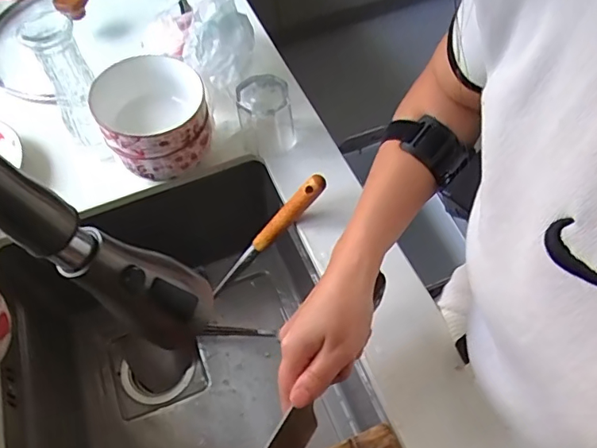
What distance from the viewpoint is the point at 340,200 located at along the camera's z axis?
60.8cm

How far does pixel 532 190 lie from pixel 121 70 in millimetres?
509

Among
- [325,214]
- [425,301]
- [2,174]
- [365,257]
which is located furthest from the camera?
[325,214]

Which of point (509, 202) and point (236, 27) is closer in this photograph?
point (509, 202)

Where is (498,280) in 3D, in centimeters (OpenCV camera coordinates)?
(11.4, 3.3, 29.1)

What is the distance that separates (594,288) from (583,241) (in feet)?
0.08

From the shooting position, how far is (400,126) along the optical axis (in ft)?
1.45

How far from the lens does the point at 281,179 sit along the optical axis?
64.4 cm

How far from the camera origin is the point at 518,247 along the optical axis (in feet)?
0.88

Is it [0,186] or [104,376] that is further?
[104,376]

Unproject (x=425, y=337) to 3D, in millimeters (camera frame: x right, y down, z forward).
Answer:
(128, 114, 511)

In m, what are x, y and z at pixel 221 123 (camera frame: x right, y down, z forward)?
(-0.101, -0.131, 0.662)

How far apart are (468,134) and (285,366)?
24.8cm

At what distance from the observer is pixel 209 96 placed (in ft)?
2.02

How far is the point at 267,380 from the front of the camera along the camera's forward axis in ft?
2.36

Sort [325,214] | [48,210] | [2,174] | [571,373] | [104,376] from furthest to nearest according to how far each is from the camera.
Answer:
1. [104,376]
2. [325,214]
3. [571,373]
4. [48,210]
5. [2,174]

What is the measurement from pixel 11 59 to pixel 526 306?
883mm

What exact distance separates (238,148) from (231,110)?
5.0 centimetres

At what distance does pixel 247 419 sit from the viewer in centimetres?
69.5

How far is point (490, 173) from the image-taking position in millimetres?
280

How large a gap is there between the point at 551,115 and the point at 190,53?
1.614 ft

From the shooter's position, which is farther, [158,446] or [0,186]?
[158,446]

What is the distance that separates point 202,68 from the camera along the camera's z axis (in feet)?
2.04
